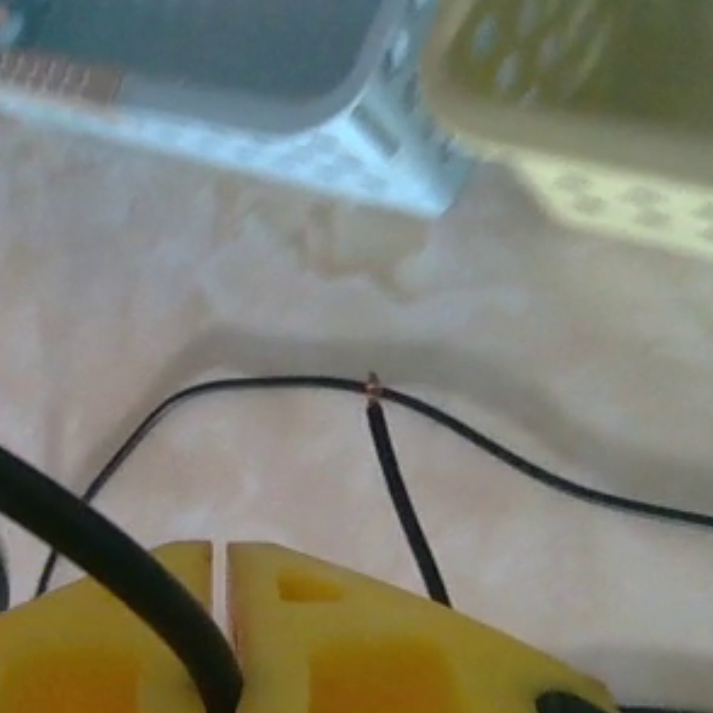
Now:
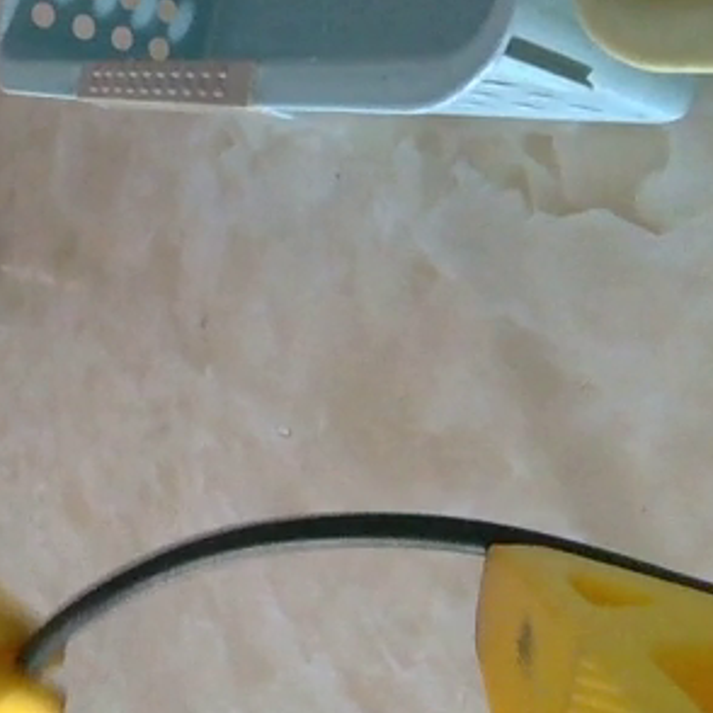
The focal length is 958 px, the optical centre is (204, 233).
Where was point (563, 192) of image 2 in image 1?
[334, 257]
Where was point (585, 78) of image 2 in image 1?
[392, 155]
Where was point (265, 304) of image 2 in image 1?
[34, 311]
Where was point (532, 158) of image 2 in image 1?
[313, 224]
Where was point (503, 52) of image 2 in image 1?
[353, 107]
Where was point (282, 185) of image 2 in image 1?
[75, 204]
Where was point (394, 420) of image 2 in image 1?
[142, 434]
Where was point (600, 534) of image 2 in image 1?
[313, 550]
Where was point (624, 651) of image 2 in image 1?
on the gripper
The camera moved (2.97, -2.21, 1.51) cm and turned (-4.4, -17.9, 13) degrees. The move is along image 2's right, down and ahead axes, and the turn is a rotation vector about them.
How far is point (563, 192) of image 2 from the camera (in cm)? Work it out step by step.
In image 1: (334, 257)
Lens distortion: small
Without the rotation = (334, 257) rotated by (4.4, 17.9, -13) degrees = (655, 113)
Shift in x = 655 − 563 = 92 px
Pixels from centre = 655 − 204 = 451 px
Depth = (focal length × move right − pixels from centre × move ahead) / shift = (958 × 2.97 − 451 × 1.51) / 92 = (2845.26 − 681.01) / 92 = 2164.25 / 92 = 23.5 cm
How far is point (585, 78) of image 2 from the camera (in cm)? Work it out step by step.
In image 1: (392, 155)
Lens distortion: small
Without the rotation = (392, 155) rotated by (4.4, 17.9, -13) degrees = (701, -16)
Shift in x = 701 − 585 = 116 px
Pixels from centre = 701 − 204 = 497 px
Depth = (focal length × move right − pixels from centre × move ahead) / shift = (958 × 2.97 − 497 × 1.51) / 116 = (2845.26 − 750.47) / 116 = 2094.79 / 116 = 18.1 cm
